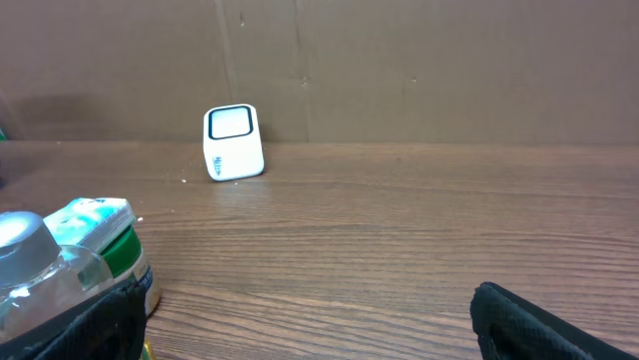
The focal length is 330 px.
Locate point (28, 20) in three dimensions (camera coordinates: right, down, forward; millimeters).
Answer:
(-591, -324, 650)

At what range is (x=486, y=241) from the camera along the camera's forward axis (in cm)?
35.6

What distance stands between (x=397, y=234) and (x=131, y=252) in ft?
0.888

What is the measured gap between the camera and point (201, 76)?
2.051 ft

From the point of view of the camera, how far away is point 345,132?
0.617 meters

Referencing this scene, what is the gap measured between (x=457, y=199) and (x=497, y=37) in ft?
0.859

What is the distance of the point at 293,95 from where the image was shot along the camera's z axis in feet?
1.980

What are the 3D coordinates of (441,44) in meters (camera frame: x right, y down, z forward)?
(0.192, -0.213, 0.508)

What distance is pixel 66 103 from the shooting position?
73.2 centimetres

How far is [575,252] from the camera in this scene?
1.086ft

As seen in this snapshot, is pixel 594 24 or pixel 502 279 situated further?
pixel 594 24

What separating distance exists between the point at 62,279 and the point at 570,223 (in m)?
0.469

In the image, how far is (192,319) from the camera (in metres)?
0.295

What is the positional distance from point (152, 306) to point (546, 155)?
1.901 ft

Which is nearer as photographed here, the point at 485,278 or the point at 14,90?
the point at 485,278

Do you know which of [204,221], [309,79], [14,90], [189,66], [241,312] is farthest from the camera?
[14,90]

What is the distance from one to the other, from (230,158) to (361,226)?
0.237 metres

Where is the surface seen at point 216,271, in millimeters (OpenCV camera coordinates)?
(-110, 97, 347)

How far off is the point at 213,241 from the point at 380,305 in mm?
211

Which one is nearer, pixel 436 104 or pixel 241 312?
pixel 241 312

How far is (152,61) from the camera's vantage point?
2.077ft

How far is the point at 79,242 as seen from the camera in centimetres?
23.6

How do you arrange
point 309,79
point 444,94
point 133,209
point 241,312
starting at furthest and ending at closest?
1. point 309,79
2. point 444,94
3. point 133,209
4. point 241,312
